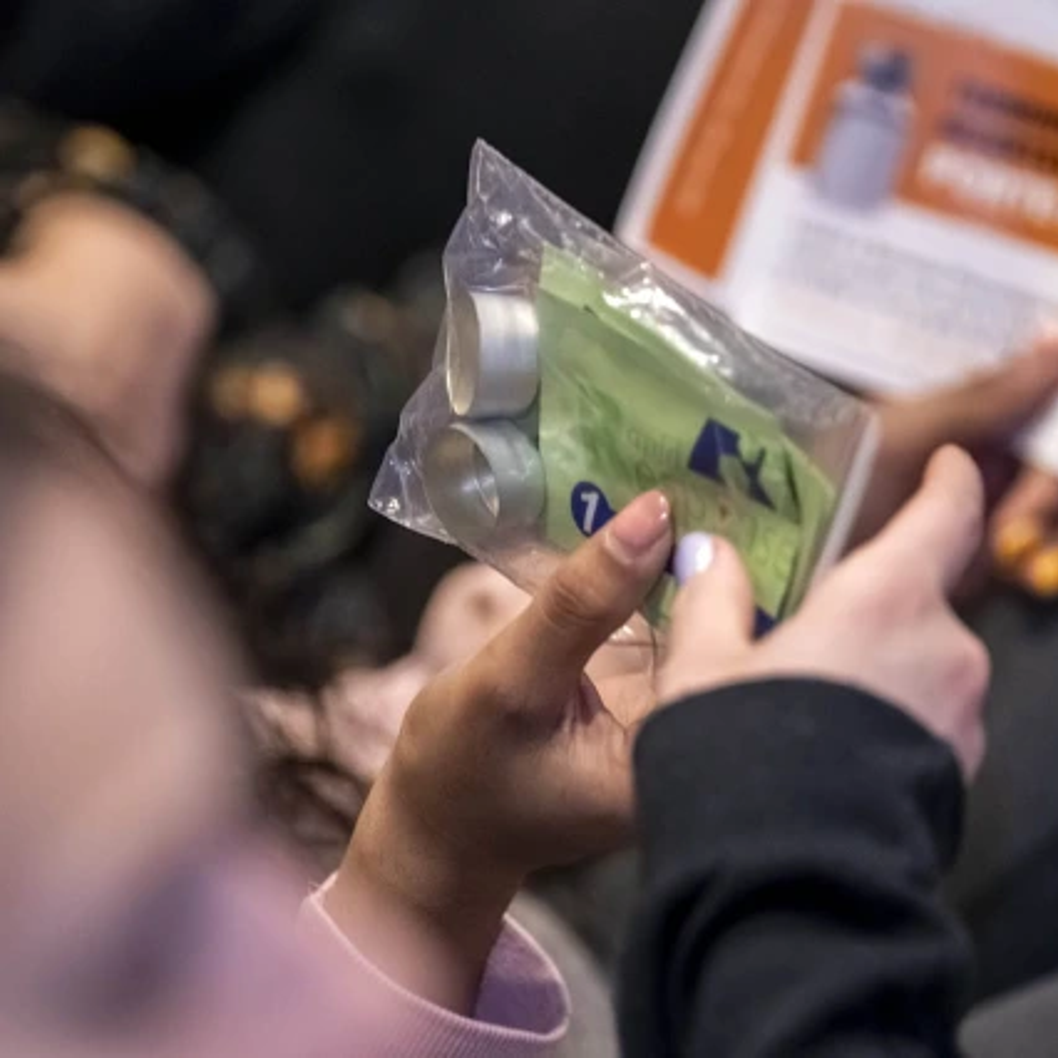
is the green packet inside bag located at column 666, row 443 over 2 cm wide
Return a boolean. True
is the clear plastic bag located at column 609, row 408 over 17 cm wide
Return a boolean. False
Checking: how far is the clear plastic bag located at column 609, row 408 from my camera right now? Somewhere near 50 cm.
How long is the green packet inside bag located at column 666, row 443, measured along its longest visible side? About 8 cm.
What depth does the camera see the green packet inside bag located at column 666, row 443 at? It's about 50 cm away.
